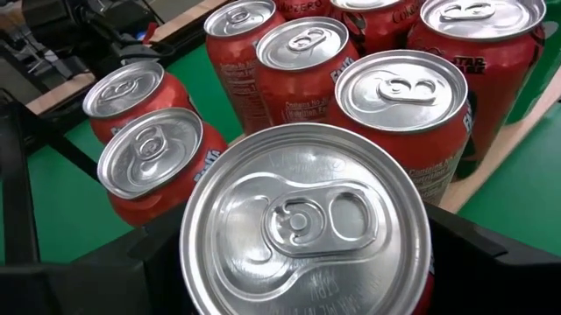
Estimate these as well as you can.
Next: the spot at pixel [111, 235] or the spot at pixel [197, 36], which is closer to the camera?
spot at pixel [111, 235]

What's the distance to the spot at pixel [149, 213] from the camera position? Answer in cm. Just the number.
12.4

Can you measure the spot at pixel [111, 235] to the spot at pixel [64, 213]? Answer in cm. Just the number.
9.3

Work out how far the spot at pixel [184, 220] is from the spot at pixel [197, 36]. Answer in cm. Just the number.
54.4

